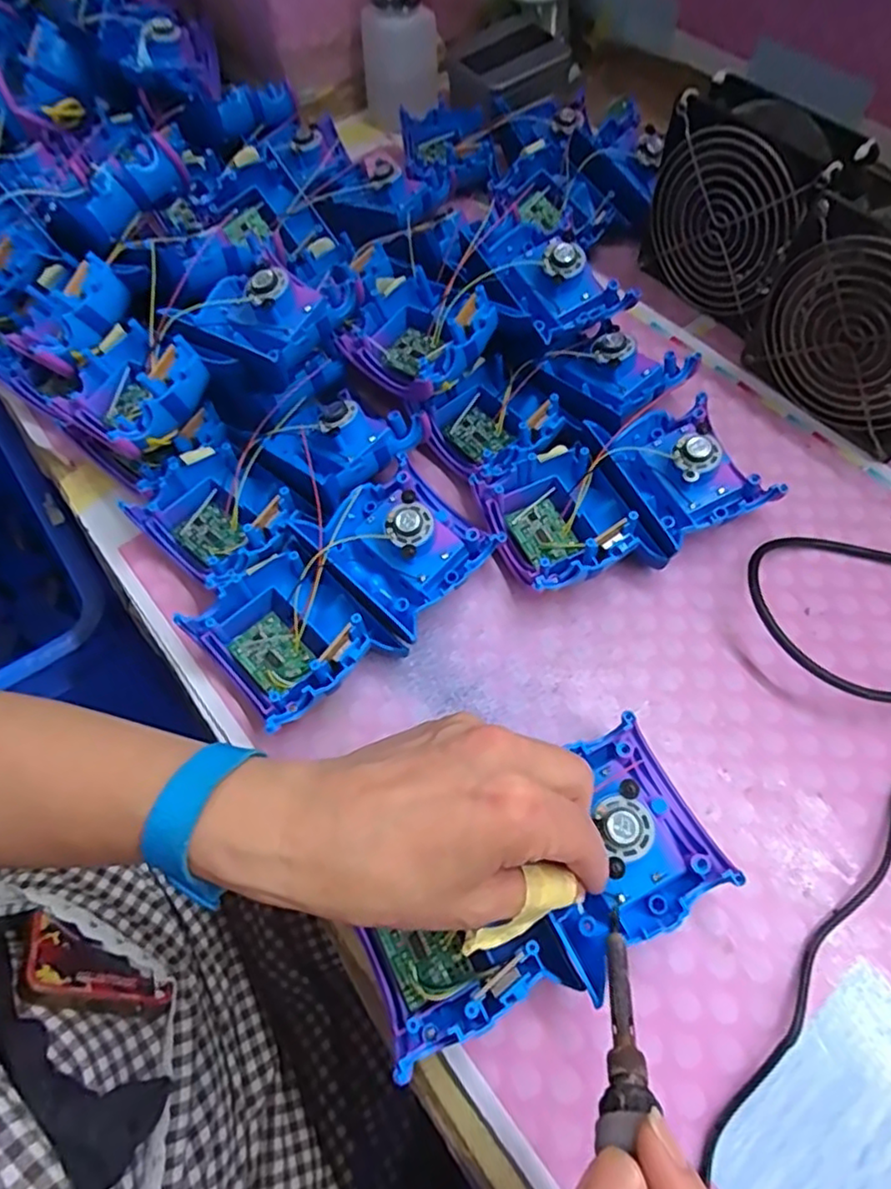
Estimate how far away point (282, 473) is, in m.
0.36
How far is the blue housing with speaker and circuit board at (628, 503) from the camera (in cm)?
37.7
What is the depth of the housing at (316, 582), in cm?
35.2
